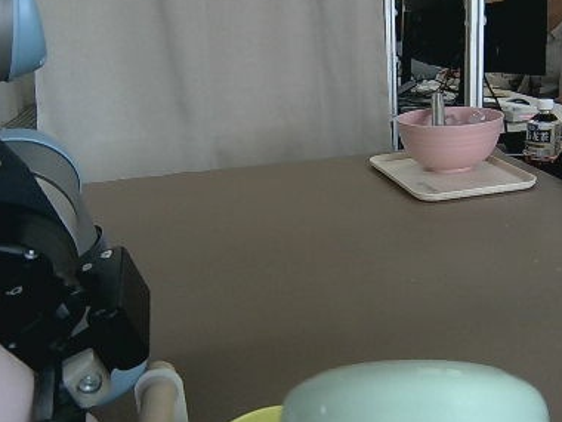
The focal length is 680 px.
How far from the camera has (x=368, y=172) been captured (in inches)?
51.05

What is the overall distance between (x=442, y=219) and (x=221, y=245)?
0.326m

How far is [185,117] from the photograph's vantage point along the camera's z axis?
6.420 feet

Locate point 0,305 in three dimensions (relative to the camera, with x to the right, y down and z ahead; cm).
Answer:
(-12.7, 4.3, 32.5)

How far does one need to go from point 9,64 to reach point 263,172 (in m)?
0.715

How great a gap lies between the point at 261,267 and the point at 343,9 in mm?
1262

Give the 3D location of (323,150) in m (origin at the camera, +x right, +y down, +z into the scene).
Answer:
(0.126, -0.180, 2.033)

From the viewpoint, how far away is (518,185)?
1.105m

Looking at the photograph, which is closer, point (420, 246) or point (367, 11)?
point (420, 246)

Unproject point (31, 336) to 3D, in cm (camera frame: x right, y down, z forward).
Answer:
(-11.4, 5.8, 32.7)

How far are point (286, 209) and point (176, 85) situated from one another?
3.075 ft

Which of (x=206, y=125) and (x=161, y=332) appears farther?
(x=206, y=125)

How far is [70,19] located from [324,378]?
74.51 inches

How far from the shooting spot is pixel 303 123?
2006 mm

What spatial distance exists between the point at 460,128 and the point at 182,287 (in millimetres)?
586

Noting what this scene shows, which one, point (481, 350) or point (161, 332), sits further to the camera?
point (161, 332)

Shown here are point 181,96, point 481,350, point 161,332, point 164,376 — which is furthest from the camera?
point 181,96

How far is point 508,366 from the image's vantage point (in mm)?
600

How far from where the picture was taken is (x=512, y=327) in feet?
2.189

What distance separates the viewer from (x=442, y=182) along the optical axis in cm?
116.8

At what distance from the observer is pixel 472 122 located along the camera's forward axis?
4.262ft

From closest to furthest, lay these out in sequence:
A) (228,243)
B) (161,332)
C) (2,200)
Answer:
(2,200) → (161,332) → (228,243)

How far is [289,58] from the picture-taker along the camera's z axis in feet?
6.426
